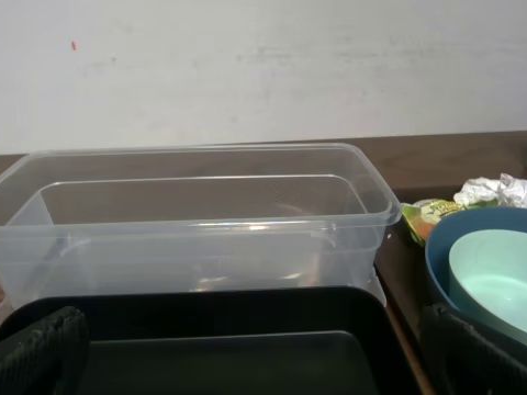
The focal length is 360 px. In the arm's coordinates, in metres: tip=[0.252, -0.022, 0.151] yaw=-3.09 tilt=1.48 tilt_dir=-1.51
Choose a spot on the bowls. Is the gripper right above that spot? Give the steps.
Bowls: at (513, 279)
Going straight down, the gripper lands: below the picture
Offset right in the picture ≈ 0.229 m
Offset up in the picture ≈ 0.164 m
Picture right, in the arm's axes = (cos(yaw), sin(yaw)) = (cos(-3.09), sin(-3.09)) = (-0.999, -0.052)
Picture up, in the arm's axes = (-sin(yaw), cos(yaw)) = (0.052, -0.999)
Move = offset right × picture right + offset up × picture up = 0.229 × (-0.999, -0.052) + 0.164 × (0.052, -0.999) = (-0.220, -0.176) m
New position = tip + move = (0.252, -0.022) + (-0.220, -0.176) = (0.032, -0.198) m
Length of the move = √((-0.220)² + (-0.176)²) = 0.282 m
Lined up (within 0.02 m)? 0.282 ≥ 0.02, so no
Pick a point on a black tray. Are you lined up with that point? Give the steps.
Black tray: at (228, 330)
Going straight down, the gripper lands: below the picture
Offset right in the picture ≈ -0.017 m
Offset up in the picture ≈ 0.121 m
Picture right, in the arm's axes = (cos(yaw), sin(yaw)) = (cos(-3.09), sin(-3.09)) = (-0.999, -0.052)
Picture up, in the arm's axes = (-sin(yaw), cos(yaw)) = (0.052, -0.999)
Move = offset right × picture right + offset up × picture up = -0.017 × (-0.999, -0.052) + 0.121 × (0.052, -0.999) = (0.023, -0.120) m
New position = tip + move = (0.252, -0.022) + (0.023, -0.120) = (0.275, -0.142) m
Length of the move = √(0.023² + (-0.120)²) = 0.122 m
Lined up (within 0.02 m)? 0.122 ≥ 0.02, so no
